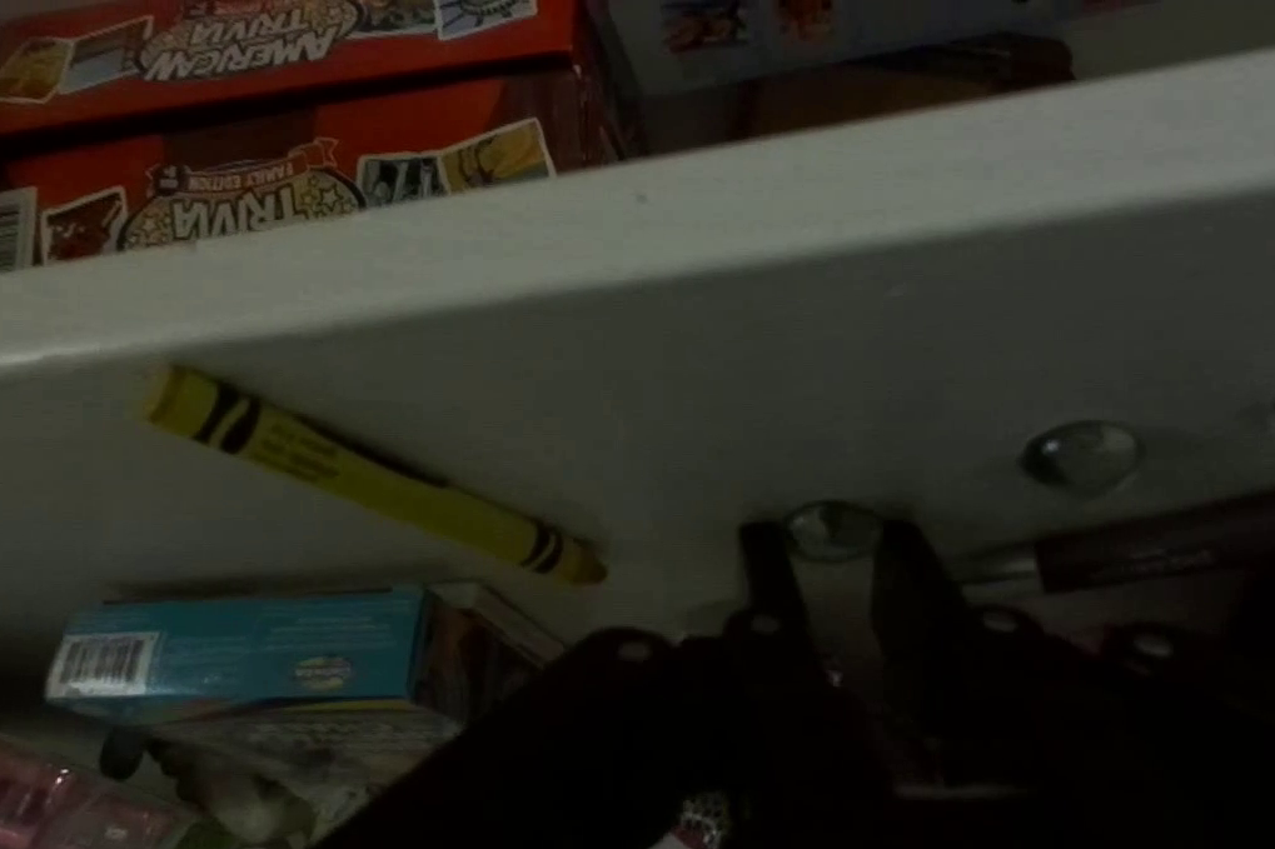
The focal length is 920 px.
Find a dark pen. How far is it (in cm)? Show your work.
Position in the image: (1228, 532)
Endpoints: (1206, 506), (1219, 568)
Apparent span = √((1219 - 1206)² + (568 - 506)²) = 63 px
True span ≈ 1.1 cm
Depth = focal length × true span / apparent span = 920 × 1.1 / 63 = 16.1 cm
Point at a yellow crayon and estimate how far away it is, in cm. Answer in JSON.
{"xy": [377, 482], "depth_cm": 14.9}
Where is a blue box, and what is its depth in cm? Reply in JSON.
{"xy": [239, 650], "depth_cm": 18.7}
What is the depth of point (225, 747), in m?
0.224
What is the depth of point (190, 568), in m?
0.195
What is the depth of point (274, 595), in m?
0.205
